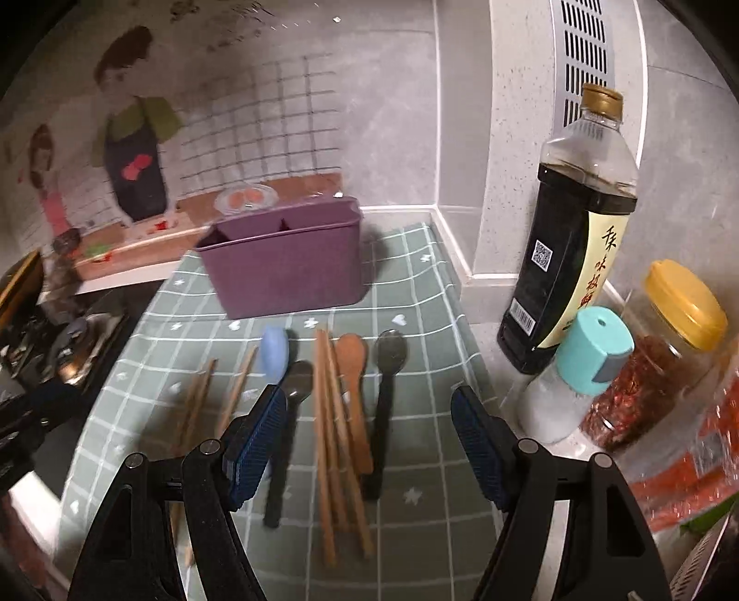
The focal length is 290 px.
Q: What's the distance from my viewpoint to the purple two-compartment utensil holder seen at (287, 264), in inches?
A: Approximately 11.4 inches.
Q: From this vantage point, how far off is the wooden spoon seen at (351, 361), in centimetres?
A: Approximately 27.0 centimetres.
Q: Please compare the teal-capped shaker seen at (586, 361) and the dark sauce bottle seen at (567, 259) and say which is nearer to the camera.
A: The teal-capped shaker.
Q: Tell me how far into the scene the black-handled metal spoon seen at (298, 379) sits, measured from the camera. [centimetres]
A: Approximately 26.4 centimetres.
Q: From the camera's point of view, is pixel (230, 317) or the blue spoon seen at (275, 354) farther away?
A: Pixel (230, 317).
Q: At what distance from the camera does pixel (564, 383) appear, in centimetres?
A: Approximately 15.9 centimetres.
